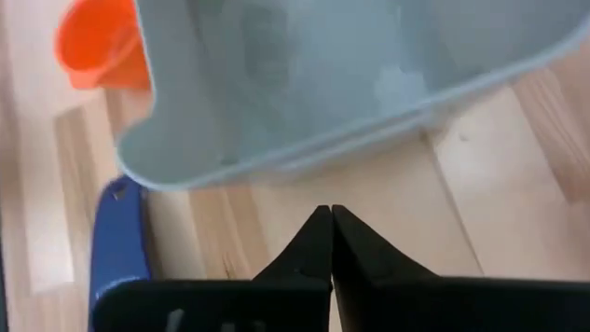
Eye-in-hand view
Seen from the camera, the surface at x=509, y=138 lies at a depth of 13.9 cm.
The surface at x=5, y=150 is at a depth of 21.8 cm.
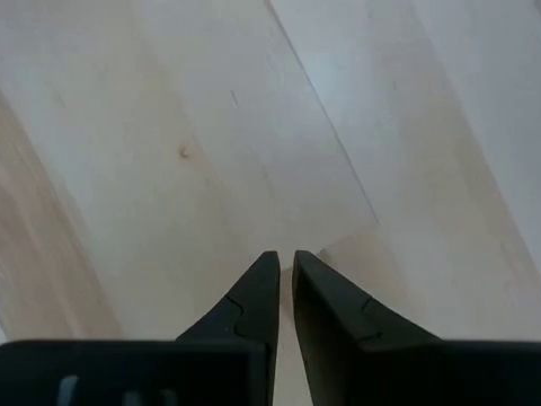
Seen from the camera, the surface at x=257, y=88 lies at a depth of 12.5 cm.
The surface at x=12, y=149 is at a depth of 12.0 cm.
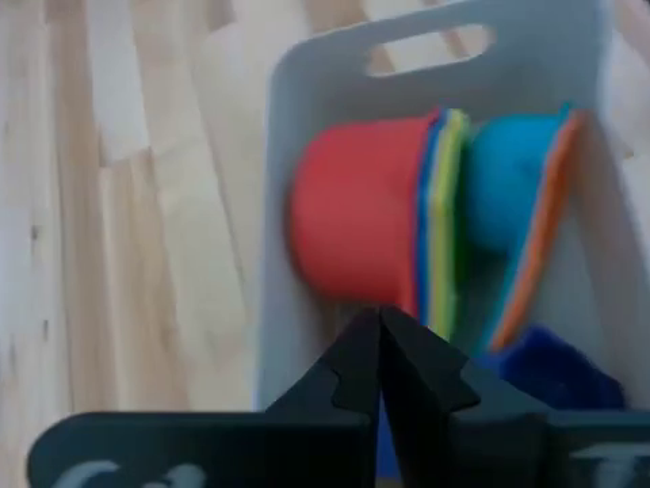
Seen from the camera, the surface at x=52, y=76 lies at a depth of 37.7 cm.
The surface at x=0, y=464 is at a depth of 25.7 cm.
